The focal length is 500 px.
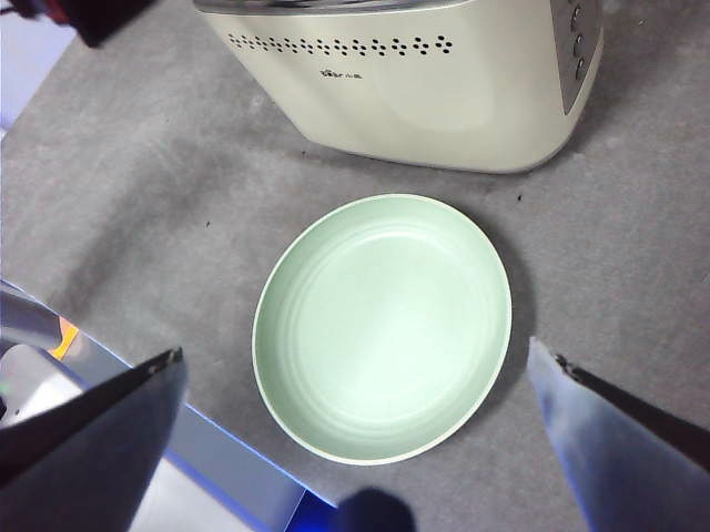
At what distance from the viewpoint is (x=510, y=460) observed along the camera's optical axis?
31.2 centimetres

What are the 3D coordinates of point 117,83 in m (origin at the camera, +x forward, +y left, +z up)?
(0.691, 0.339, 0.249)

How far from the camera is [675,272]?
0.314 metres

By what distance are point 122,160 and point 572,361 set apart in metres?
0.551

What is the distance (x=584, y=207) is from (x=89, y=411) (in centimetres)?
33.9

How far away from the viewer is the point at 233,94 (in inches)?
22.55

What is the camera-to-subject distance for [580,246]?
0.344 meters

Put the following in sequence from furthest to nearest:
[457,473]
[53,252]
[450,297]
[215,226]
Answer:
1. [53,252]
2. [215,226]
3. [450,297]
4. [457,473]

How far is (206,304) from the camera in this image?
0.465 meters

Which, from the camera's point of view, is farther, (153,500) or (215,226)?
(215,226)

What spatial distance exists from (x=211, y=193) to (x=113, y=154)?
0.194 m

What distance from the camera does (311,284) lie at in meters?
0.415

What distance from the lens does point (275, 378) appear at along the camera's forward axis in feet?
1.261

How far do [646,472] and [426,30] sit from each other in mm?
236

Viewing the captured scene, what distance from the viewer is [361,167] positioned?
1.484 feet

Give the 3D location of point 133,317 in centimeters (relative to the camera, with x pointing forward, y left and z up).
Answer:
(49.8, 22.8, -5.3)

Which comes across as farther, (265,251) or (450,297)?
(265,251)

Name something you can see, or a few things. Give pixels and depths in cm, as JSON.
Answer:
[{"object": "plate", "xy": [383, 326], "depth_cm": 37.8}]
